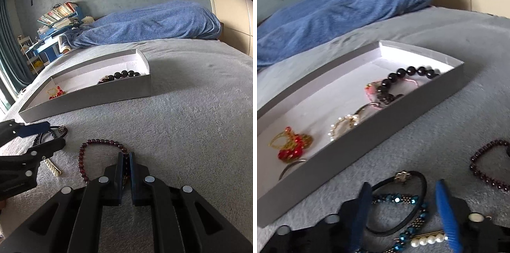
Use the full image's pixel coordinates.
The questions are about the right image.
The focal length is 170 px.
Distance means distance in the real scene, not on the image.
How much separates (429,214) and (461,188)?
1.24 inches

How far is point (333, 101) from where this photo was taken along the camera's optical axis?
0.25 metres

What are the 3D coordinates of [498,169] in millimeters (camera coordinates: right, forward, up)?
(93, 114, -33)

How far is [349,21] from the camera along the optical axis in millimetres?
771

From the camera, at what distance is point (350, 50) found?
17.51 inches

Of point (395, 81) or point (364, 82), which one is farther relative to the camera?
point (364, 82)

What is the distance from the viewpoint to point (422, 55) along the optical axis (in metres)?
0.24

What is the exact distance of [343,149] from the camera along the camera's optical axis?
5.45 inches

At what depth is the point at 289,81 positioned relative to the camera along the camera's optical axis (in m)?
0.40

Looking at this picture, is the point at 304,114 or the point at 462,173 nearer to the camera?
the point at 462,173

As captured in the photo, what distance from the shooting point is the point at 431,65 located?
0.23 m

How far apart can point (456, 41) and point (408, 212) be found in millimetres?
378

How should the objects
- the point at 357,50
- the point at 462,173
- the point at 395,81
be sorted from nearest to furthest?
the point at 462,173 → the point at 395,81 → the point at 357,50

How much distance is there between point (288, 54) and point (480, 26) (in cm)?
85.6

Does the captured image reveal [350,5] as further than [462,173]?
Yes

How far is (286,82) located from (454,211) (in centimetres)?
47.7

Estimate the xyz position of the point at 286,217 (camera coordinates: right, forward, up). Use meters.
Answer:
(-0.095, 0.129, -0.082)

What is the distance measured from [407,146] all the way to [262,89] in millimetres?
548

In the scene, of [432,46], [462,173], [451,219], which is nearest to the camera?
[451,219]

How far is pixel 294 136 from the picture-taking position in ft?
0.63

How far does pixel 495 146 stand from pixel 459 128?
3.9 cm

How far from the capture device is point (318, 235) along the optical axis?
0.202ft

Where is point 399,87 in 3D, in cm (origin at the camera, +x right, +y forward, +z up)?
(2.0, 22.7, 5.3)
